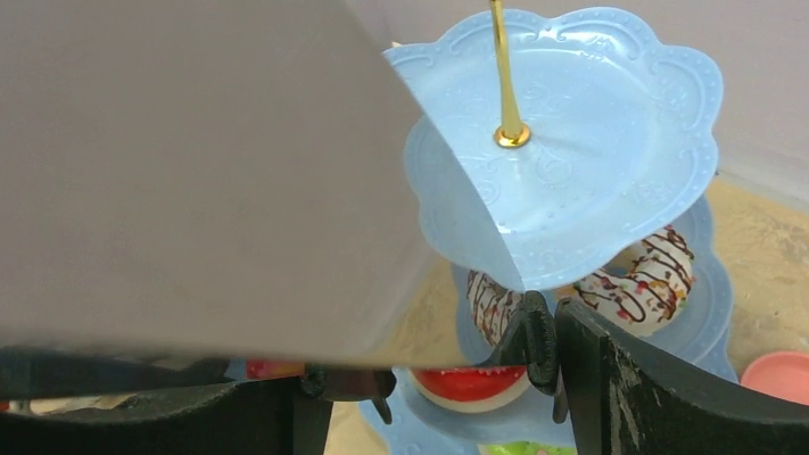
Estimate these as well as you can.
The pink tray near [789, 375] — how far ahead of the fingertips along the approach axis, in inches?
2.1 in
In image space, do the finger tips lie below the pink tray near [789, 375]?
no
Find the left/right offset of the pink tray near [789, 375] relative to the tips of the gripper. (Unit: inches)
8.5 in right
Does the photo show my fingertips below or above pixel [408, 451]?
above
